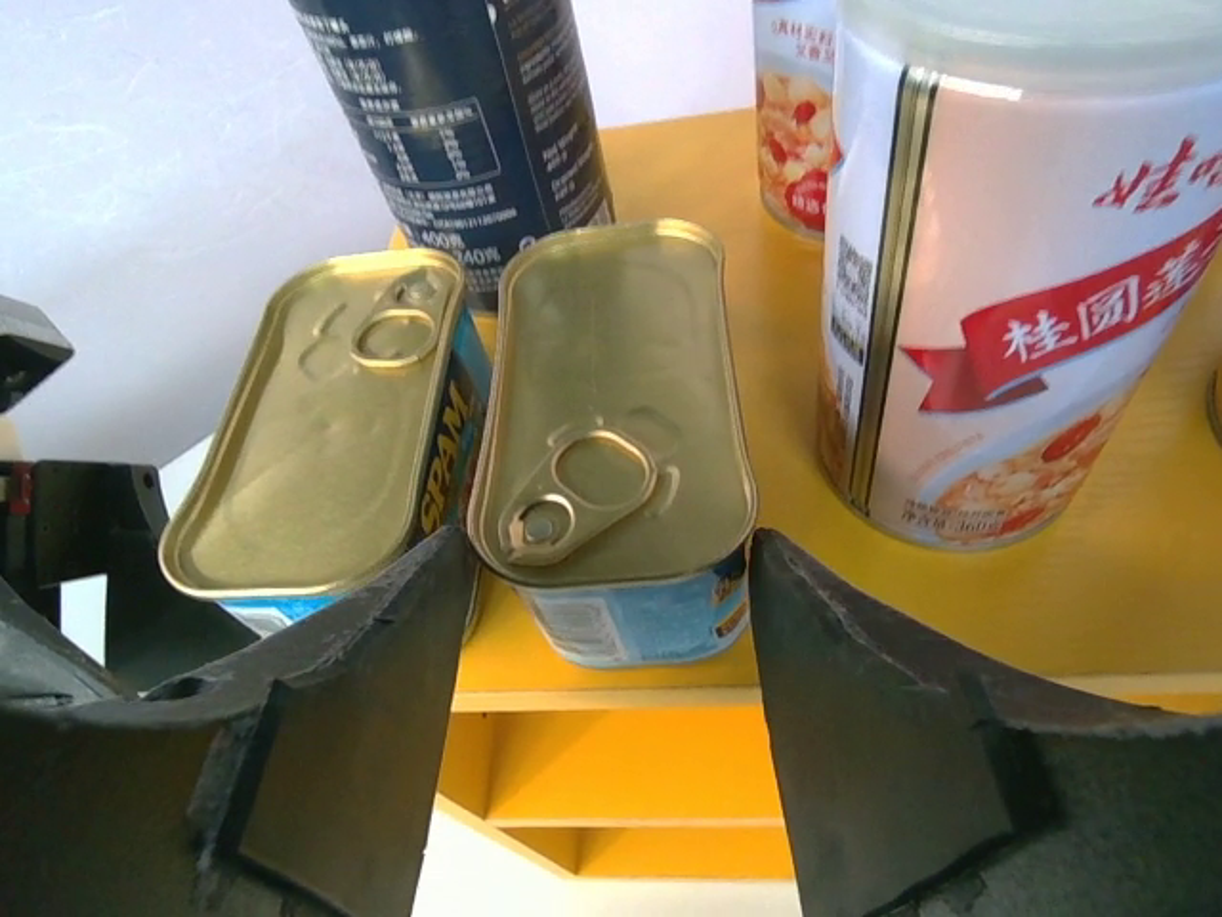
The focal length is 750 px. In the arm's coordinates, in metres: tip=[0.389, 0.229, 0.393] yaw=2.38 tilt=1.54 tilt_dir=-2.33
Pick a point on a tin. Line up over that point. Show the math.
Tin: at (613, 501)
Where the gripper would land: (607, 542)
Offset right in the image ≈ 0.003 m
Offset up in the image ≈ 0.004 m
Image right, in the arm's axes = (cos(yaw), sin(yaw)) = (cos(2.38), sin(2.38)) = (-0.724, 0.690)
Image up, in the arm's axes = (-sin(yaw), cos(yaw)) = (-0.690, -0.724)
Move = offset right * image right + offset up * image up = 0.003 * (-0.724, 0.690) + 0.004 * (-0.690, -0.724) = (-0.005, -0.001) m
Target = tip + move = (0.389, 0.229) + (-0.005, -0.001) = (0.384, 0.228) m
Distance to move = sqrt((-0.005)^2 + (-0.001)^2) = 0.005 m
Lined up already (within 0.02 m)? 0.005 < 0.02, so yes
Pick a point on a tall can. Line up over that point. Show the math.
Tall can: at (464, 94)
Where the gripper would land: (607, 542)
Offset right in the image ≈ -0.031 m
Offset up in the image ≈ 0.113 m
Image right, in the arm's axes = (cos(yaw), sin(yaw)) = (cos(2.38), sin(2.38)) = (-0.724, 0.690)
Image up, in the arm's axes = (-sin(yaw), cos(yaw)) = (-0.690, -0.724)
Move = offset right * image right + offset up * image up = -0.031 * (-0.724, 0.690) + 0.113 * (-0.690, -0.724) = (-0.056, -0.103) m
Target = tip + move = (0.389, 0.229) + (-0.056, -0.103) = (0.333, 0.126) m
Distance to move = sqrt((-0.056)^2 + (-0.103)^2) = 0.117 m
Lined up already (within 0.02 m)? 0.117 >= 0.02, so no
